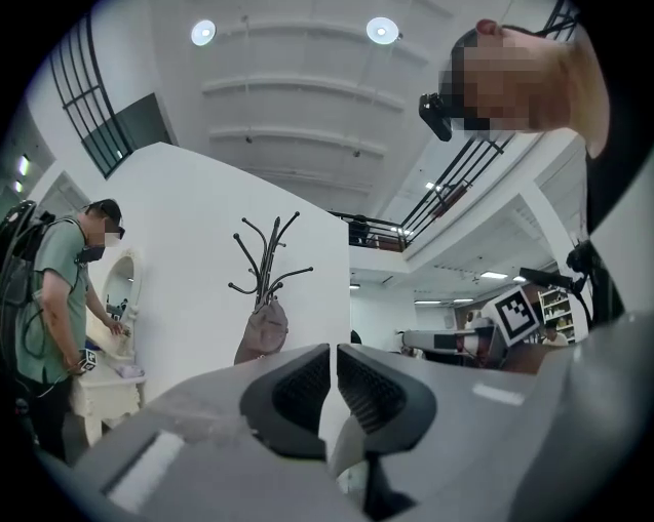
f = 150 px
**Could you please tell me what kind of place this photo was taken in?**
It was taken inside a large indoor space with white walls, a high ceiling and an upper level with railings.

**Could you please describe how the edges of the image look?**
The view is a wide fisheye one, with curved distortion and dark corners.

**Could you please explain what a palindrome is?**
A palindrome is a word or phrase that reads the same forwards and backwards, such as "level".

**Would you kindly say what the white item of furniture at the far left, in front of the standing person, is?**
A white dressing table

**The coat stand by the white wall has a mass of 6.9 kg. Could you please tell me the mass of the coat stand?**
The coat stand has a mass of 6.9 kg.

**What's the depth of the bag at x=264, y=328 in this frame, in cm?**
Around 43.3 cm

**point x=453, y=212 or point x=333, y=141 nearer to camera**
Point x=453, y=212

